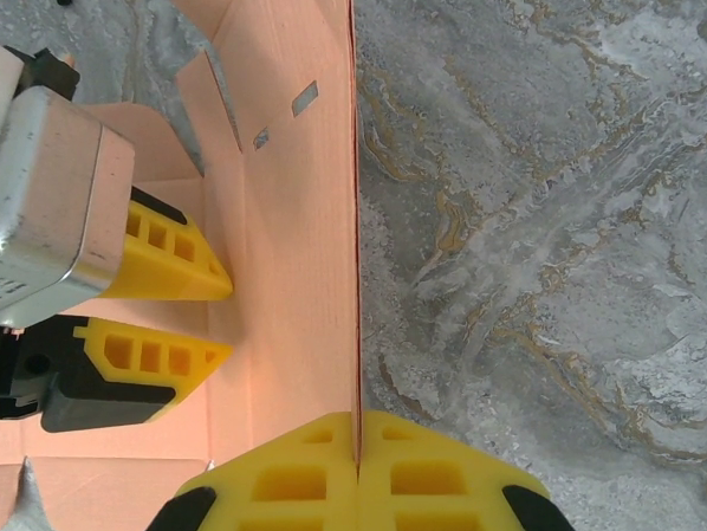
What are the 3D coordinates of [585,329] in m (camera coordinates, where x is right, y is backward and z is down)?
(0.106, -0.210, 0.029)

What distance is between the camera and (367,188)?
223 millimetres

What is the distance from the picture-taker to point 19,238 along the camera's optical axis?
3.24 inches

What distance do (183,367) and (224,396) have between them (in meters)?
0.055

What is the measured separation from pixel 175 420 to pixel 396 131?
0.177 m

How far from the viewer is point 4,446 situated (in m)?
0.239

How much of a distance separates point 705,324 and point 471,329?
10.3cm

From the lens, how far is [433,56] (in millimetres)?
220

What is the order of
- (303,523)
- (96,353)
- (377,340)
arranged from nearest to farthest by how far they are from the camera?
(303,523)
(96,353)
(377,340)

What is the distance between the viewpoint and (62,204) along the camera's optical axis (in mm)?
89

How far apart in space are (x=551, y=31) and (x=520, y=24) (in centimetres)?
1.5

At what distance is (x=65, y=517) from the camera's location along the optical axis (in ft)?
0.764

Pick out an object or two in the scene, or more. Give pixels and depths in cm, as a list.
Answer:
- rounded silver-grey block (38, 202): 8.5 cm

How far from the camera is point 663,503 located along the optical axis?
0.205 metres

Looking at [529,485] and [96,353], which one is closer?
[529,485]

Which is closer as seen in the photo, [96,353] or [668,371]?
[96,353]

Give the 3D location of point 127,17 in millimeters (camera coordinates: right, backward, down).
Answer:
(-119, -238, -130)

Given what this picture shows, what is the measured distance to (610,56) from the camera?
0.212m
